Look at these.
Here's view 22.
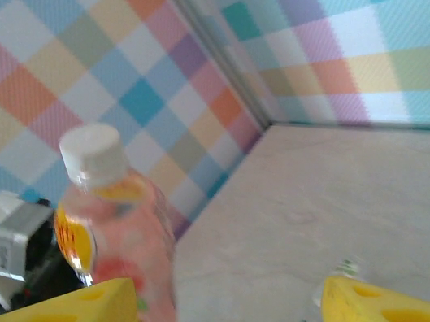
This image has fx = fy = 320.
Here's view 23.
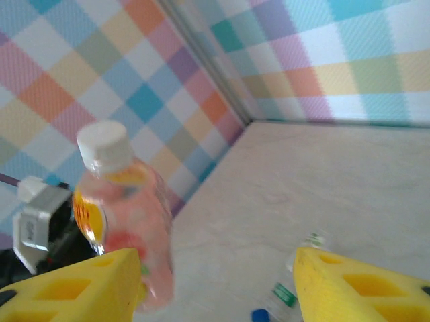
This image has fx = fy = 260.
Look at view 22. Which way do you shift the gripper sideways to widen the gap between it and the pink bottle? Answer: Right.
